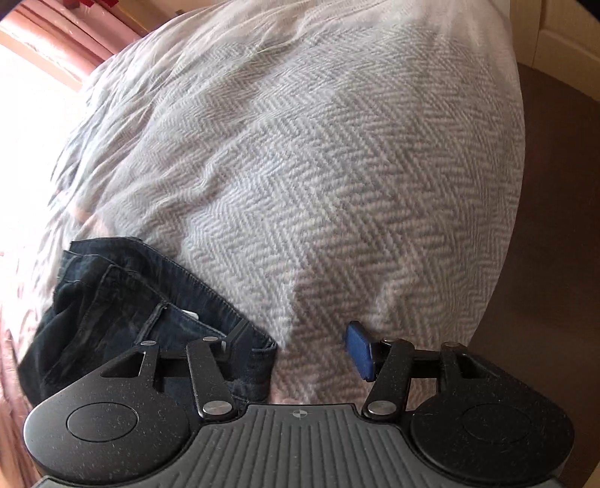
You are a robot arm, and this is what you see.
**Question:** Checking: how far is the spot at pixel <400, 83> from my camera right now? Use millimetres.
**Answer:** roughly 164mm

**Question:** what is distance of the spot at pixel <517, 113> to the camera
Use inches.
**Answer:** roughly 6.6in

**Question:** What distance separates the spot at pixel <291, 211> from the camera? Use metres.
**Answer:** roughly 0.182m

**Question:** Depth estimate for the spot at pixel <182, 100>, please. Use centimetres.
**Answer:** roughly 29.3cm

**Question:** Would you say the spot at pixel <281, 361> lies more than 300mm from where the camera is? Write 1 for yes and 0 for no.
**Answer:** 0

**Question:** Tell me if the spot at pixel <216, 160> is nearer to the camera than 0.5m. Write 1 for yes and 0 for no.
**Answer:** 1

